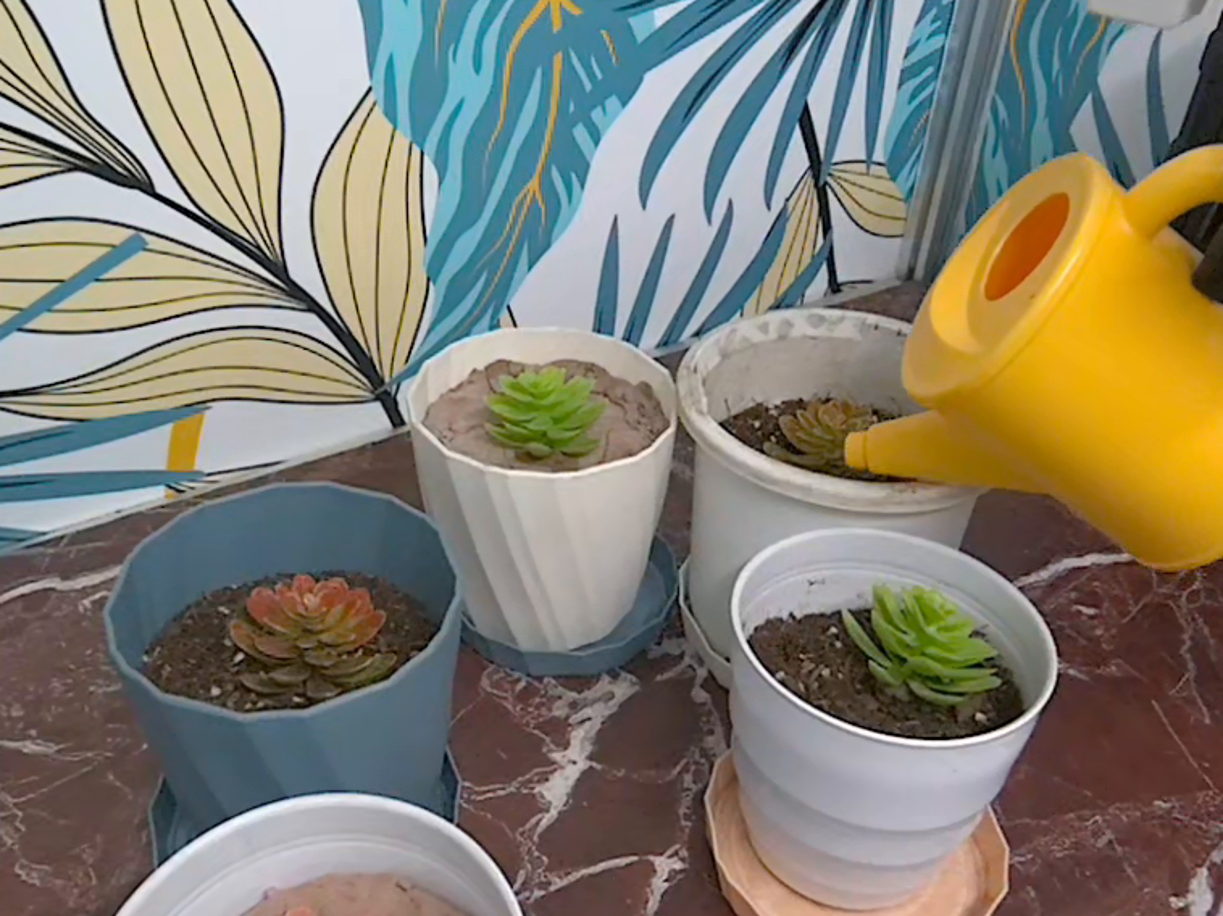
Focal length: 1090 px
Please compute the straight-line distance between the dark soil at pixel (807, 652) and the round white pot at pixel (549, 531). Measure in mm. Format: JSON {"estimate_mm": 132}
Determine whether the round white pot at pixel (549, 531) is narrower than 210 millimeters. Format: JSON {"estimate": true}
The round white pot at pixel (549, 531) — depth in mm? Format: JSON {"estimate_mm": 515}
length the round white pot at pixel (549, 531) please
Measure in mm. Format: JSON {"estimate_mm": 168}
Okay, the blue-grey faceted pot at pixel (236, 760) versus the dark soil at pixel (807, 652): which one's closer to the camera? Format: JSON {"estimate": "blue-grey faceted pot"}
